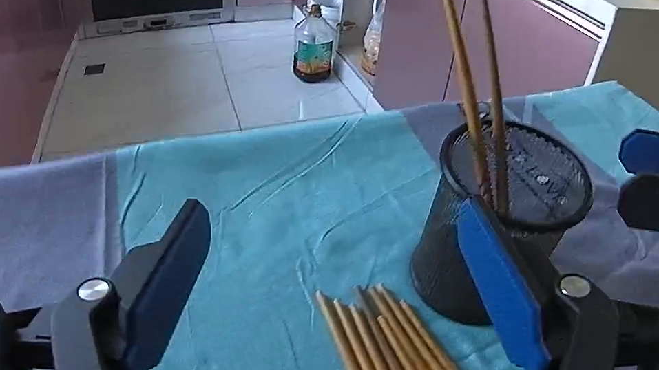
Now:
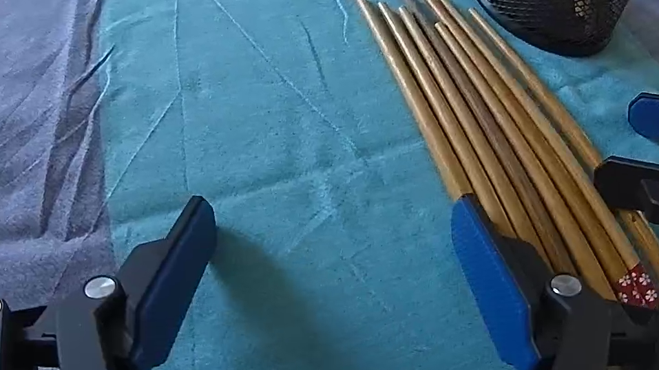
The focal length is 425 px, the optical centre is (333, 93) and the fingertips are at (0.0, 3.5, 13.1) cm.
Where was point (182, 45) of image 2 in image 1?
[194, 327]
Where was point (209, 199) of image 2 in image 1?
out of view
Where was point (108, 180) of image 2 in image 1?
out of view
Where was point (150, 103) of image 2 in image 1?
out of view
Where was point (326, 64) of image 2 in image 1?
[299, 349]
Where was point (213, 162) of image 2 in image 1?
out of view
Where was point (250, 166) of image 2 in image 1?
out of view
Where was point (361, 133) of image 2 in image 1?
out of view
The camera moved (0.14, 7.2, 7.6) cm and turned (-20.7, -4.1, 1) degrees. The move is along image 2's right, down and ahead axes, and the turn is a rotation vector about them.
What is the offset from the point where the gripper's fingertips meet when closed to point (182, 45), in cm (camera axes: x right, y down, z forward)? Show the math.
Match in image 1: (194, 327)
Lens distortion: too large to triangulate
Estimated depth: about 16.5 cm
Right of the camera: about -6.2 cm
Down from the camera: about -2.0 cm
From the fingertips = (right, down, depth) - fingertips = (-6.2, -2.0, 16.5) - (0.0, 3.5, 13.1) = (-6.2, -5.5, 3.4) cm
Between the fingers? no
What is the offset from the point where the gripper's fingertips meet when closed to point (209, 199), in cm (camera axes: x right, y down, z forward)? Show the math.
Match in image 1: out of view, so can't triangulate
Estimated depth: about 12.5 cm
Right of the camera: about -3.8 cm
Down from the camera: about 3.3 cm
From the fingertips = (right, down, depth) - fingertips = (-3.8, 3.3, 12.5) - (0.0, 3.5, 13.1) = (-3.8, -0.2, -0.6) cm
Between the fingers? maybe
